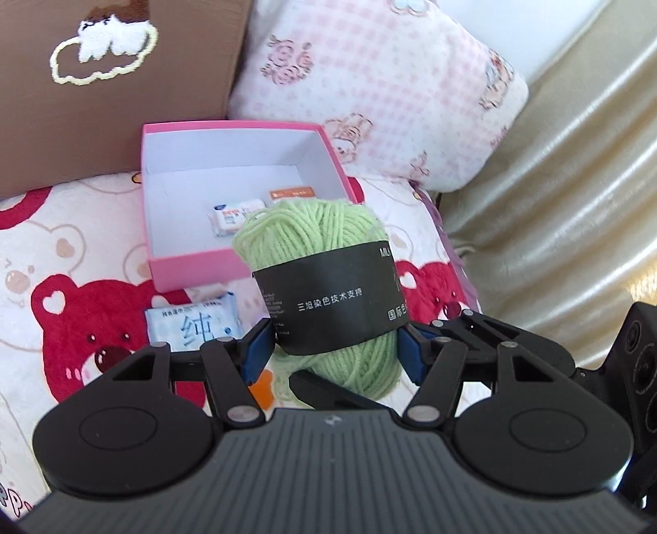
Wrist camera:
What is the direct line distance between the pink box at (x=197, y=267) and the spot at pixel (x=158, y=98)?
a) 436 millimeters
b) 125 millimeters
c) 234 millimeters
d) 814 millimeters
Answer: c) 234 millimeters
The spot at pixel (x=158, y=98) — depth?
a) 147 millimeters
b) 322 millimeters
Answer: b) 322 millimeters
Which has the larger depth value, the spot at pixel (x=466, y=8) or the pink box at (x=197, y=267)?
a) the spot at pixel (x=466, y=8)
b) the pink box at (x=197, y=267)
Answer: a) the spot at pixel (x=466, y=8)
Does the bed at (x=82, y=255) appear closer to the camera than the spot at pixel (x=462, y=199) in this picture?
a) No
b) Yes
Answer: b) Yes
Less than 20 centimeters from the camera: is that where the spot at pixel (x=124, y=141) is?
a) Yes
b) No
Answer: b) No
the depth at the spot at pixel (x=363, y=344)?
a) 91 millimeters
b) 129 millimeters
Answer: b) 129 millimeters
